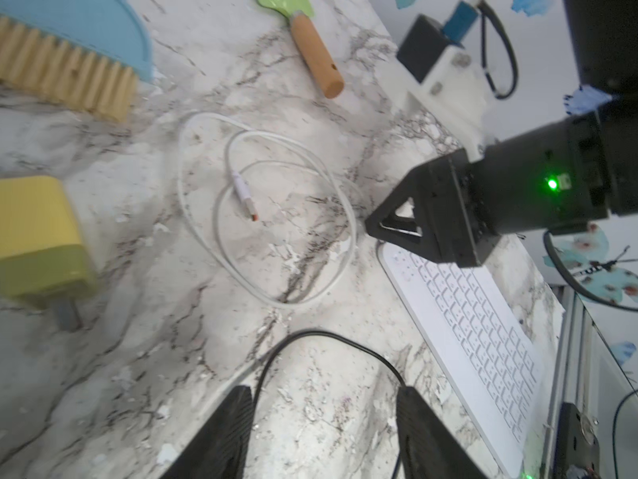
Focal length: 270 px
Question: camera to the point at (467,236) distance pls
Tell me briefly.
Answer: It's roughly 6.1 in from the lens.

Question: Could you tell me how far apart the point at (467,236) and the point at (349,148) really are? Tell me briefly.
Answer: It comes to 6.6 in.

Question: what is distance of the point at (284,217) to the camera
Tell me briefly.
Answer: 8.6 in from the camera.

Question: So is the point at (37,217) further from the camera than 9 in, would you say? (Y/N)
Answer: N

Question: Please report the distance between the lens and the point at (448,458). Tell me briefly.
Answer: I'd estimate 2.3 in.

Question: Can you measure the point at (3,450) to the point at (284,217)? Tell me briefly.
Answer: My estimate is 7.1 in.

